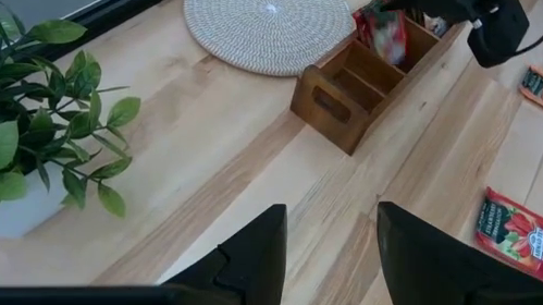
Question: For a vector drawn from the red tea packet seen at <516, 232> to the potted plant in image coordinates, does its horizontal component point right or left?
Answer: left

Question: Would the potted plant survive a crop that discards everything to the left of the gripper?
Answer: no

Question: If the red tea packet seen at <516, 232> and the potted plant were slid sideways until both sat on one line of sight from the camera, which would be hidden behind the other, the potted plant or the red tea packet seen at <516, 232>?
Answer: the red tea packet

